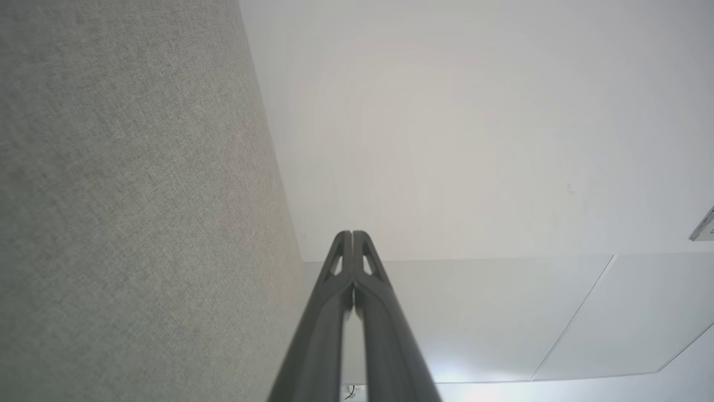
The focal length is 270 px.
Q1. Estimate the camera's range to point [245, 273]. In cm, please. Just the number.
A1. 28.4

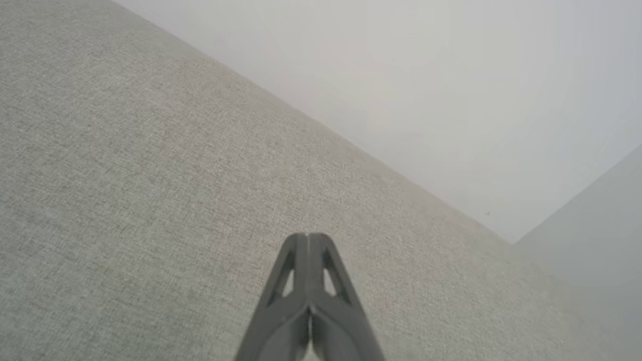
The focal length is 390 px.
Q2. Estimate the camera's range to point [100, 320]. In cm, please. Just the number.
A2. 16.1

